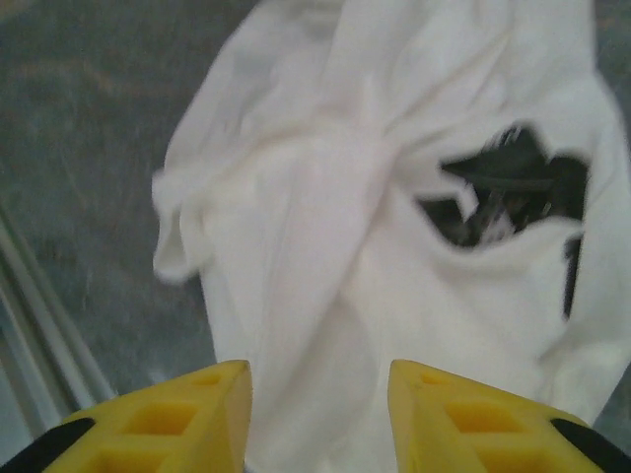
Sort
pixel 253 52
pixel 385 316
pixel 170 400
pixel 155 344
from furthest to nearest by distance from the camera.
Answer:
pixel 253 52
pixel 155 344
pixel 385 316
pixel 170 400

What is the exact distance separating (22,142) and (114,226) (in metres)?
0.138

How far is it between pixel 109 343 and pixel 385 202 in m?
0.193

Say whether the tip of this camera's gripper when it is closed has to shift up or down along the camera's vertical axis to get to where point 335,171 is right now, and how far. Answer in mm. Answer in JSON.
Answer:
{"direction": "up", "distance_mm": 63}

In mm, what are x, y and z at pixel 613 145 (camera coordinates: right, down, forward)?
(167, -50, 217)

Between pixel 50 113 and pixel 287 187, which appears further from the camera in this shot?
pixel 50 113

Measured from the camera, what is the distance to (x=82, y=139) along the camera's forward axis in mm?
319

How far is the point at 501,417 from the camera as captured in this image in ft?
0.225

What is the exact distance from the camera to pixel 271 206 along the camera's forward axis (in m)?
0.181

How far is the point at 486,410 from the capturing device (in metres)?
0.071

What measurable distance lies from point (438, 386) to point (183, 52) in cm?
36.5

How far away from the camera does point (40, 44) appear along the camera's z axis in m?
0.382

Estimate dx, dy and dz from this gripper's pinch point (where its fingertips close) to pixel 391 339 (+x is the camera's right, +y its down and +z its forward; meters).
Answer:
(0.031, 0.011, 0.075)

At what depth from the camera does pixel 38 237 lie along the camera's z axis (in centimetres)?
28.3

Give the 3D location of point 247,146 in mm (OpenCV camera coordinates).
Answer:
(-36, -43, 191)

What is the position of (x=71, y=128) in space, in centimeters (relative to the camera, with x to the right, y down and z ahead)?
(-21.2, -8.9, 32.6)

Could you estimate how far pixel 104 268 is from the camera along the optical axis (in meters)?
0.265

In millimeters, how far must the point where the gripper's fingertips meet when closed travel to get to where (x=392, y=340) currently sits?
82

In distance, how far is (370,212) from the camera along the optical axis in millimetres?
169

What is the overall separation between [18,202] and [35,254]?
5.6cm

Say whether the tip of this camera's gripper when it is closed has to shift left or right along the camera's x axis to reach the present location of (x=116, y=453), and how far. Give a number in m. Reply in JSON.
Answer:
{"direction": "left", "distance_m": 0.032}

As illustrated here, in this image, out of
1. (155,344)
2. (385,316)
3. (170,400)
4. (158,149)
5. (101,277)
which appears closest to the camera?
(170,400)

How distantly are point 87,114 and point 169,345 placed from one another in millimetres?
224

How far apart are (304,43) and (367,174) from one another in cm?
21.0

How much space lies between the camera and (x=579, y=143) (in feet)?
0.600

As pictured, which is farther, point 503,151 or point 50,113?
point 50,113
